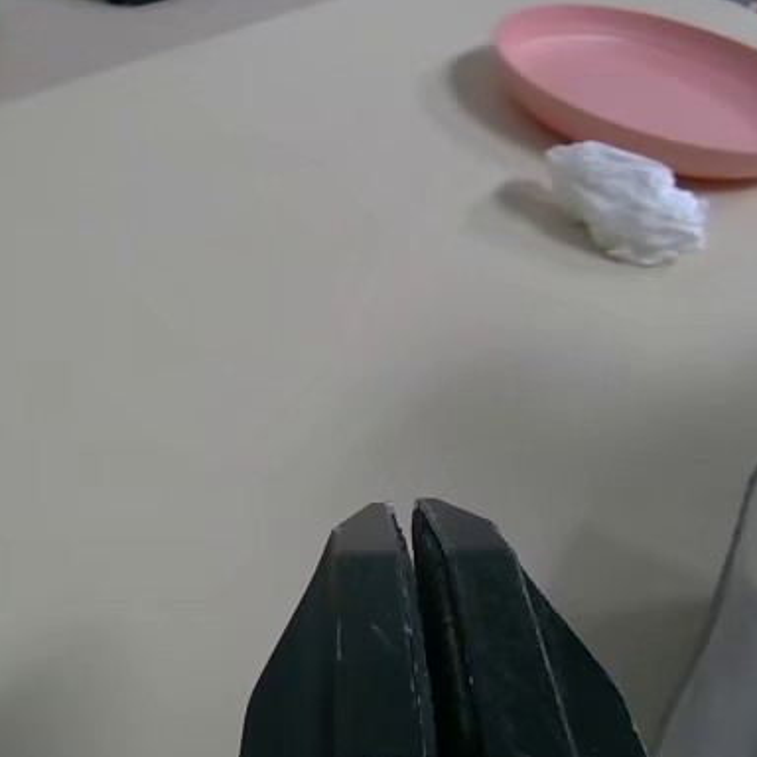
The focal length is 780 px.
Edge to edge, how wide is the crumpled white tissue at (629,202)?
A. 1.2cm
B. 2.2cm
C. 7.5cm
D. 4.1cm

D. 4.1cm

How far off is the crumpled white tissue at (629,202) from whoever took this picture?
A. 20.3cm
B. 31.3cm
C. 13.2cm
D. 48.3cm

B. 31.3cm

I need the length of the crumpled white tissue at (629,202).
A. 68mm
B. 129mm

A. 68mm

